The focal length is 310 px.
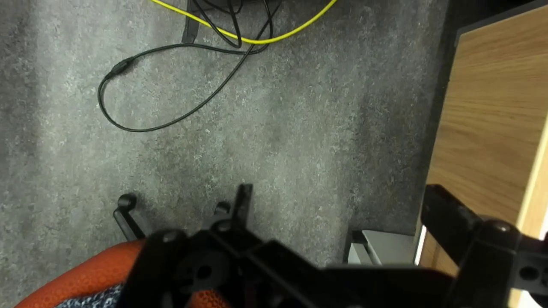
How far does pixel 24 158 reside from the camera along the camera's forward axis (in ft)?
3.900

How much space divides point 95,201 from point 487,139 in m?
1.303

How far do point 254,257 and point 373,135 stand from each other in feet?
3.471

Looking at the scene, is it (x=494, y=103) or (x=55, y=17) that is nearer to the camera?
(x=494, y=103)

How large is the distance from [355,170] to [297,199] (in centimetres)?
23.5

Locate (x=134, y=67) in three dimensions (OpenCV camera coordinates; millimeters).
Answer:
(-485, -300, 1084)

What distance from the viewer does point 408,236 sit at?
107.0cm

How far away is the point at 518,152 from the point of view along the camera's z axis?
0.237 m

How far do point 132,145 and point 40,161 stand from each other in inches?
14.67

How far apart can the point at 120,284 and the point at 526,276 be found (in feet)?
2.311

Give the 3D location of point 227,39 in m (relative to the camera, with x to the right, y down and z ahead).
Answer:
(-0.155, -0.373, 1.020)

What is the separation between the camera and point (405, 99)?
1052 mm

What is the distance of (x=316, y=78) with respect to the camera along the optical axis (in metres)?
1.052

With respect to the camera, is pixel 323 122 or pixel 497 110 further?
pixel 323 122

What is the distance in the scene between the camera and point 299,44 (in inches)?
40.49

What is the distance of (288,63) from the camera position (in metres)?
1.046

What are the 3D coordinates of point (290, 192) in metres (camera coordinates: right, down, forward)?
(0.056, 0.139, 1.157)

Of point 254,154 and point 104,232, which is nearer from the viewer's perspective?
point 254,154

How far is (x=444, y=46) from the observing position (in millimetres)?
1011

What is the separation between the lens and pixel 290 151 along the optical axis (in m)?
1.121

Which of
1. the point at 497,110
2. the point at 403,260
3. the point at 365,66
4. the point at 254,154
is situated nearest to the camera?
the point at 497,110

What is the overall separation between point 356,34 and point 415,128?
0.373 m

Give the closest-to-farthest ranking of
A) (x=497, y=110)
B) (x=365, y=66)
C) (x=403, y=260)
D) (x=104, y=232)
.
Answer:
(x=497, y=110)
(x=403, y=260)
(x=365, y=66)
(x=104, y=232)
